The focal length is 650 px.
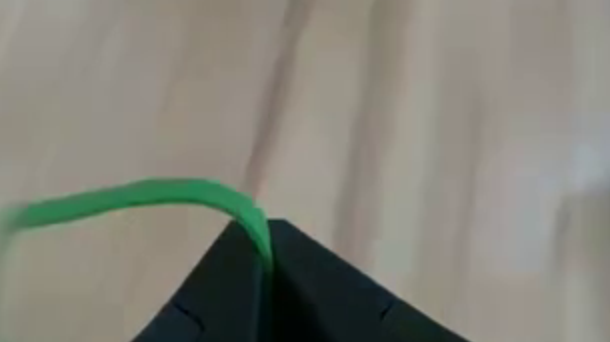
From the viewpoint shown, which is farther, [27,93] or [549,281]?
[549,281]

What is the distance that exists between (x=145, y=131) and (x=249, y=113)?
0.171 feet

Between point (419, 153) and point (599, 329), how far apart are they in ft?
0.43

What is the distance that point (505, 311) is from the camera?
343 millimetres

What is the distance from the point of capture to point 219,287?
0.261ft

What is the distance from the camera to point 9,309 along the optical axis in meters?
0.23

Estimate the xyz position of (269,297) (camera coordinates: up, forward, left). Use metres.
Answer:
(-0.017, 0.088, 0.005)

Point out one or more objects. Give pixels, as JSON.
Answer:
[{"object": "green rubber band", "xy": [89, 241]}]

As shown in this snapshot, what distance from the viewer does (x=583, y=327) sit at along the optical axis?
36.6 centimetres

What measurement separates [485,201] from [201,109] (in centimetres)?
16.0

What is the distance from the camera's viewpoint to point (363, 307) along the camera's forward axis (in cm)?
7.6

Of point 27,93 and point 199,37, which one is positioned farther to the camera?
point 199,37

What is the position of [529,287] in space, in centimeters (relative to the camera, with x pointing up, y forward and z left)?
(-5.8, 35.5, -11.0)

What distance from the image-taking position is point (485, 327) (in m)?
0.34

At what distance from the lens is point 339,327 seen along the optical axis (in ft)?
0.23

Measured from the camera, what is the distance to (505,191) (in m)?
0.37

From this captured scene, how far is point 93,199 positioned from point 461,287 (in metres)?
0.18
